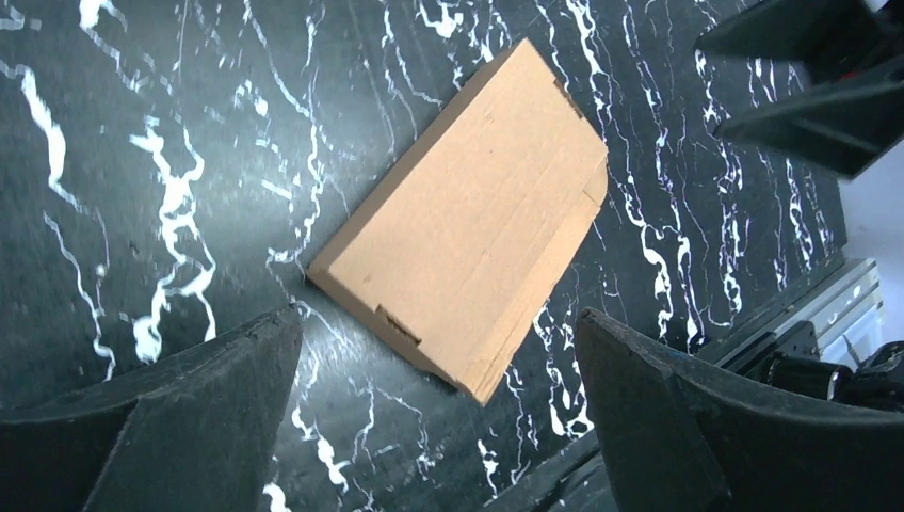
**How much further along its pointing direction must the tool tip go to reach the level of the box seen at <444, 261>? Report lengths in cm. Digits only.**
7.1

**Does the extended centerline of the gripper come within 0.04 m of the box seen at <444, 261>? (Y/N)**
N

